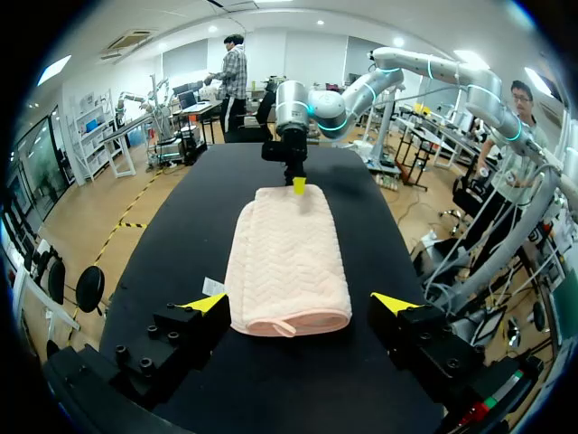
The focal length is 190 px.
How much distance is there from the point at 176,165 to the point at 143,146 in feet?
6.31

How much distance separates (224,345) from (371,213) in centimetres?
46.6

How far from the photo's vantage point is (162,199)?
1.63 m

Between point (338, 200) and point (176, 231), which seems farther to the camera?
point (338, 200)

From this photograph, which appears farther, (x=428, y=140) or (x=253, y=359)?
(x=428, y=140)

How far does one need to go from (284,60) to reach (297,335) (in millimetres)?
5000

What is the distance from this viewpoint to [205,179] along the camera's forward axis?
56.4 cm

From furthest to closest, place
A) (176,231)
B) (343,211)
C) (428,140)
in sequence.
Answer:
(428,140)
(343,211)
(176,231)

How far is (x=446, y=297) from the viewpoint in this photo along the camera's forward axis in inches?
32.65

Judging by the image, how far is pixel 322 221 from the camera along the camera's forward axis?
1.224ft

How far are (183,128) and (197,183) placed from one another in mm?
2298

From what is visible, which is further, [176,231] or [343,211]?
[343,211]

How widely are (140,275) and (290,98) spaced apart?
0.58 m

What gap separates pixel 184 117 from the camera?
2.08m

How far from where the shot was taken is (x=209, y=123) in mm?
2759

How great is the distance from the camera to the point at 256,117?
1.84 meters

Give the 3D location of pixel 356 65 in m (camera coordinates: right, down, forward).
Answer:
(1.371, -3.645, 3.121)

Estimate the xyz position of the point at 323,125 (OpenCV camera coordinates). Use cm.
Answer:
(8.0, -29.0, 50.6)

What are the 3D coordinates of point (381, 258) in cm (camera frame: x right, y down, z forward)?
(18.9, 7.6, 39.3)

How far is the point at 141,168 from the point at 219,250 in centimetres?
291.6

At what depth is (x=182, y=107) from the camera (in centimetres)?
165.8

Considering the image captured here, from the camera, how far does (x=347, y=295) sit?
0.901 ft

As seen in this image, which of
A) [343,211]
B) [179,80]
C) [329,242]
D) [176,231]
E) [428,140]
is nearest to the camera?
[329,242]
